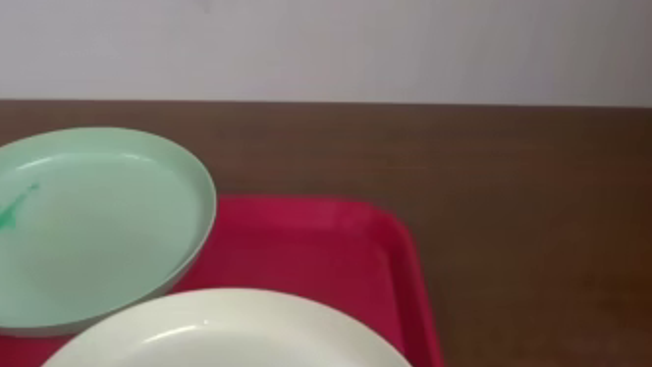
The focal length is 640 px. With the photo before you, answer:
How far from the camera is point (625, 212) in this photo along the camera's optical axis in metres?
0.47

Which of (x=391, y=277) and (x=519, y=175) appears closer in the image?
(x=391, y=277)

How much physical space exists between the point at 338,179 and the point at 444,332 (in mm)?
171

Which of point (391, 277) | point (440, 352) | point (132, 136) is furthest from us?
point (132, 136)

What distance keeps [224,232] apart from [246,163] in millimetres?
99

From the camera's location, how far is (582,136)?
1.894 ft

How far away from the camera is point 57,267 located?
379 millimetres

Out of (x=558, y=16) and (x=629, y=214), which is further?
(x=558, y=16)

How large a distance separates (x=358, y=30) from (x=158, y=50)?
18.9 cm

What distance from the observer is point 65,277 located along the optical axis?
37.2 cm

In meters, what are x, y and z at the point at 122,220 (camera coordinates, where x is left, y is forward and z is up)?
(0.138, 0.421, -0.025)

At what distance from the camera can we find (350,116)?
23.42 inches

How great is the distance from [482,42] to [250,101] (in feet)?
0.73

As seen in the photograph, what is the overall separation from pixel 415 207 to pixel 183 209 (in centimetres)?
16.5

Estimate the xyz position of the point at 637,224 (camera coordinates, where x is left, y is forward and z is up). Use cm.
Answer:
(-21.2, 46.0, -2.8)

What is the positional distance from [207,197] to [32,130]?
24.3cm

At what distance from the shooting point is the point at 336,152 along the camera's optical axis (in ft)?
1.76

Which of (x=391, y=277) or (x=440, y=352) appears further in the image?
(x=391, y=277)

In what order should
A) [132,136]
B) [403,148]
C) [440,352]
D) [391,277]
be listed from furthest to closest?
[403,148]
[132,136]
[391,277]
[440,352]

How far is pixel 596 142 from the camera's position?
567 mm

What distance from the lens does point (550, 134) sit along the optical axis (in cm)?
57.9

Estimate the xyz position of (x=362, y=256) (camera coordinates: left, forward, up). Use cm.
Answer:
(-2.2, 41.1, -4.6)

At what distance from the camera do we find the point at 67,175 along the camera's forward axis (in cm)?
45.4
